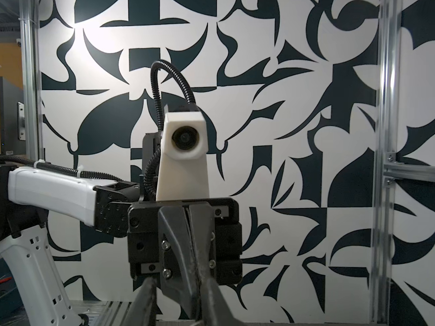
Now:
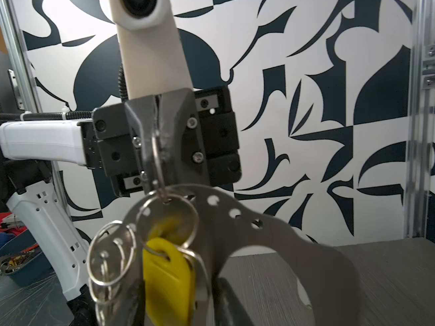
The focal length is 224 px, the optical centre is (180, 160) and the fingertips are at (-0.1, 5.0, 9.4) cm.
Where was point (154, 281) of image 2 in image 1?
out of view
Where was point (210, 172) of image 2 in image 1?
[217, 273]
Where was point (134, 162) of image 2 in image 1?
[156, 256]
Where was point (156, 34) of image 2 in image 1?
[193, 162]
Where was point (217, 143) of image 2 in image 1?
[225, 248]
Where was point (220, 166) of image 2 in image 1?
[226, 269]
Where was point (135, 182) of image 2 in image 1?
[150, 268]
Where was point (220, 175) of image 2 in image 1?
[225, 276]
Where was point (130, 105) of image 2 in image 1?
[163, 214]
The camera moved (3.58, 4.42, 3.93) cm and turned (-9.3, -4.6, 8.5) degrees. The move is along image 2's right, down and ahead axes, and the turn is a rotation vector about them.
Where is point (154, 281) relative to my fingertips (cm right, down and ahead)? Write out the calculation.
Same point in image 1: out of view, so can't triangulate
Depth: about 8.3 cm
Right of the camera: about -1.0 cm
Down from the camera: about 4.2 cm
From the fingertips = (right, down, depth) - fingertips = (-1.0, 4.2, 8.3) - (-0.1, 5.0, 9.4) = (-0.9, -0.8, -1.1) cm
Would the fingertips close on that exact spot? maybe
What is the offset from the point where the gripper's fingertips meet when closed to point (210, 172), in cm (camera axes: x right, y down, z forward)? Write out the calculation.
Same point in image 1: (217, 273)
Lens distortion: small, but non-square pixels can throw off triangulation
Depth: about 16.0 cm
Right of the camera = (x - centre x) * depth / focal length = (210 - 180) * 16.0 / 224 = 2.1 cm
Down from the camera = (y - centre y) * depth / focal length = (172 - 160) * 16.0 / 224 = 0.9 cm
From the fingertips = (right, down, depth) - fingertips = (2.1, 0.9, 16.0) - (-0.1, 5.0, 9.4) = (2.2, -4.1, 6.6) cm
Would the fingertips close on that exact spot? no
